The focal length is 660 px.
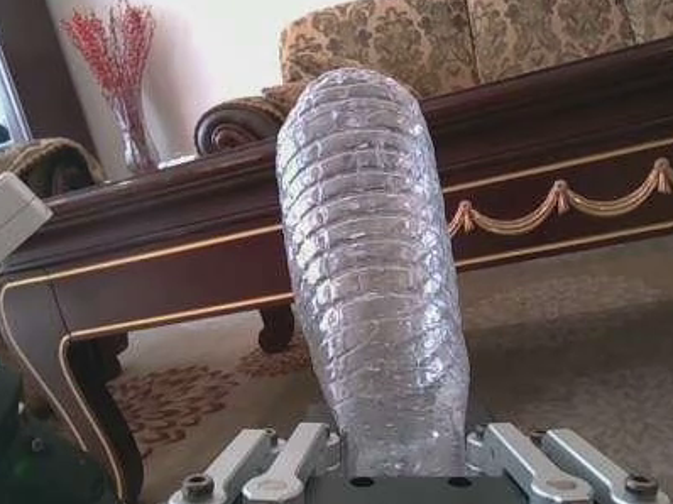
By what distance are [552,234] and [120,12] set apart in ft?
9.35

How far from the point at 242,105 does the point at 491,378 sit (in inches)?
49.73

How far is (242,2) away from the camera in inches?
115.42

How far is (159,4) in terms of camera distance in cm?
304.1

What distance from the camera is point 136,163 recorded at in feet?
9.83

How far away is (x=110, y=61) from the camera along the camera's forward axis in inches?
117.30

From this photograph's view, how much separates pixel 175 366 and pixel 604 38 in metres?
1.77

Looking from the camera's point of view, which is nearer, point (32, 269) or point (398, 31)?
point (32, 269)

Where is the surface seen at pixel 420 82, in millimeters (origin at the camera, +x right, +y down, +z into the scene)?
(307, -621, 2426)

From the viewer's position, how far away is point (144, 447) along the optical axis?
1315mm

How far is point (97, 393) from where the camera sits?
1.04 meters

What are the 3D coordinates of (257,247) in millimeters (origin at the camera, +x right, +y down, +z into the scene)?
(-102, -5, 867)

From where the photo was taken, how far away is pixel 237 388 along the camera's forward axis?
150.6 centimetres

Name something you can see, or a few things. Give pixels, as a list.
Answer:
- bottle (374, 296)

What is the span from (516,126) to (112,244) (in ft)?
1.83

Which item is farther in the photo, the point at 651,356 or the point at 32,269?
the point at 651,356

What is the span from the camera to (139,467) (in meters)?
1.08
